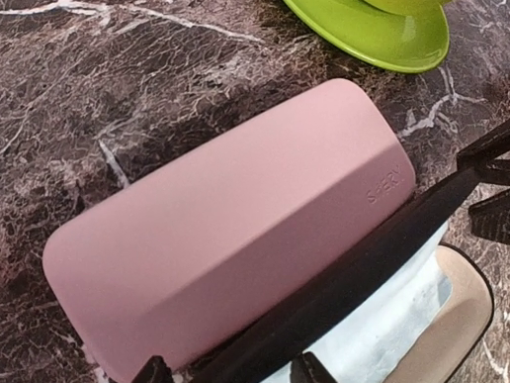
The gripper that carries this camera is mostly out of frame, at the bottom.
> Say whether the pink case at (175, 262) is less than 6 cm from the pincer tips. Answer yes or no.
Yes
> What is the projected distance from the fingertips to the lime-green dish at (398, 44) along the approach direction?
6.3 in
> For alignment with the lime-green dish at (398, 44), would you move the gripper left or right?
Right
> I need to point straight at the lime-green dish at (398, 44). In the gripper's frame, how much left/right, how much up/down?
Right 4.6 in; up 3.9 in
